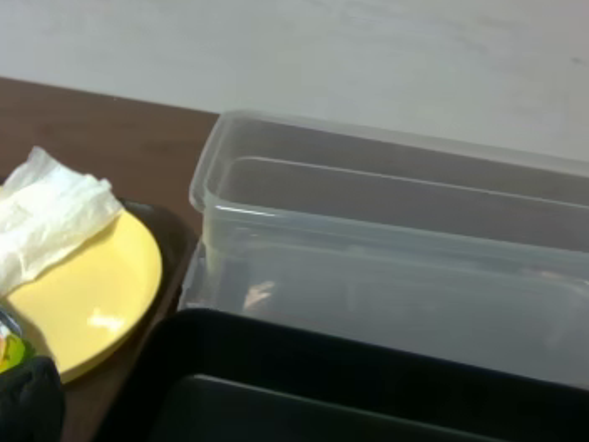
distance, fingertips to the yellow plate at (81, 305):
27.3 cm
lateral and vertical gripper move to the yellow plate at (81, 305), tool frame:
14.6 cm left, 11.6 cm down
